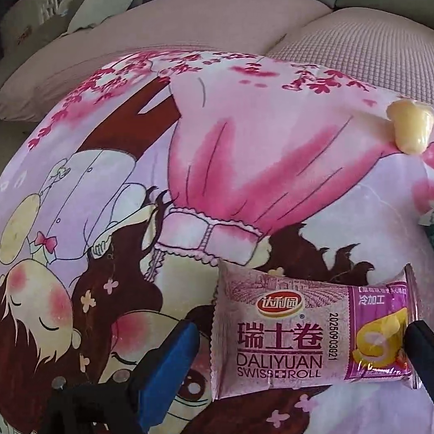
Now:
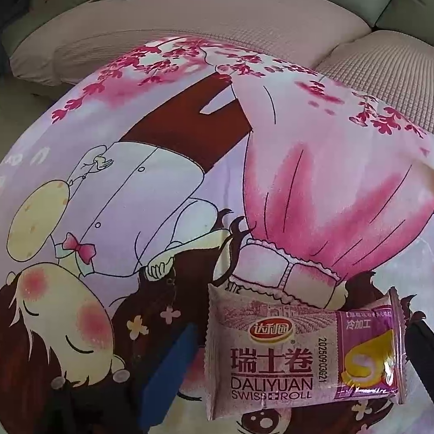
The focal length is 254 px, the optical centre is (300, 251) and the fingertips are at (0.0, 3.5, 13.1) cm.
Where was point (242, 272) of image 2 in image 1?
[165, 239]
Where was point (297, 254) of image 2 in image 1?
[218, 215]
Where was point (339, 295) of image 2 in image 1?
[262, 251]
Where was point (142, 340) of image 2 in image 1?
[91, 311]
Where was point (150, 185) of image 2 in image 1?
[95, 180]
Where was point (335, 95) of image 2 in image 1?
[271, 70]
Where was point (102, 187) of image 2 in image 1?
[62, 191]
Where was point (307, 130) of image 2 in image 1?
[234, 105]
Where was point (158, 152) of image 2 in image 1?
[103, 153]
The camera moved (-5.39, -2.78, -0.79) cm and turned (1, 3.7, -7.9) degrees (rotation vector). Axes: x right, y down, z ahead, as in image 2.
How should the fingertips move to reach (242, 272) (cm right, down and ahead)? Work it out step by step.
Same point in image 1: (165, 239)
Lens distortion: too large to triangulate
Estimated depth ≈ 13.7 cm
Right of the camera = (x − centre x) × depth ÷ focal length = (242 − 300) × 13.7 ÷ 254 = -3.1 cm
Down from the camera = (y − centre y) × depth ÷ focal length = (272 − 251) × 13.7 ÷ 254 = 1.1 cm
Offset = (right, down, depth) − fingertips = (-3.1, 1.1, 13.7) − (0.0, 3.5, 13.1) = (-3.1, -2.4, 0.6) cm
Between the fingers? no
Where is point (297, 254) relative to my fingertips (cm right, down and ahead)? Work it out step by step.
Same point in image 1: (218, 215)
Lens distortion: small
With the camera's turn undone = (218, 215) rotated by (-1, -3.7, 7.9) degrees = (205, 206)
Parallax in x = 205 − 297 = -92 px
Pixels from centre = 205 − 300 = -95 px
Depth = (focal length × move right − pixels from centre × move ahead) ÷ parallax = (254 × (-5.39) − (-95) × (-0.79)) ÷ (-92) = (-1369.06 − 75.05) ÷ (-92) = -1444.11 ÷ (-92) = 15.7 cm
Right of the camera = (x − centre x) × depth ÷ focal length = (297 − 300) × 15.7 ÷ 254 = -0.2 cm
Down from the camera = (y − centre y) × depth ÷ focal length = (254 − 251) × 15.7 ÷ 254 = 0.2 cm
Offset = (right, down, depth) − fingertips = (-0.2, 0.2, 15.7) − (0.0, 3.5, 13.1) = (-0.2, -3.3, 2.6) cm
Between the fingers? no
